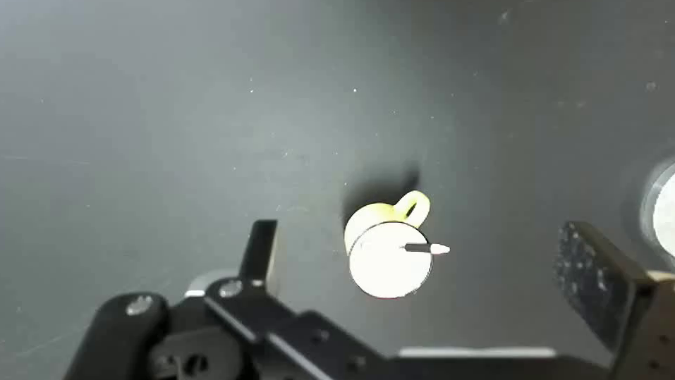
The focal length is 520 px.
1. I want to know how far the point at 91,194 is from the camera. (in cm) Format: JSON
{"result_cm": 61.4}
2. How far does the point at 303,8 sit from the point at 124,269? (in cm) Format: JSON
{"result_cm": 38.7}
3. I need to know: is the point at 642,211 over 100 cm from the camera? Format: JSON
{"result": false}
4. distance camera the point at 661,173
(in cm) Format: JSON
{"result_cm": 67.6}
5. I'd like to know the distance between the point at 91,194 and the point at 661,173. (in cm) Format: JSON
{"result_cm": 71.4}
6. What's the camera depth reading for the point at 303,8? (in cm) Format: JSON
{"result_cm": 57.7}
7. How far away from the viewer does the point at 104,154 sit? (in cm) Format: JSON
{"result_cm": 60.2}
